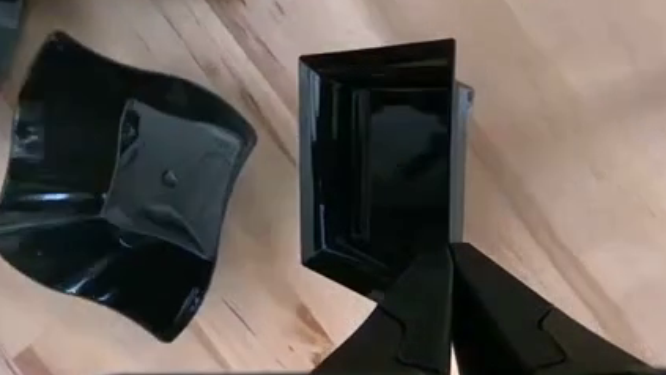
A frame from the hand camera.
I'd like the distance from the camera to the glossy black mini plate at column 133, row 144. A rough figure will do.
About 20 cm

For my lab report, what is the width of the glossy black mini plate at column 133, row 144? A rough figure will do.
About 8 cm

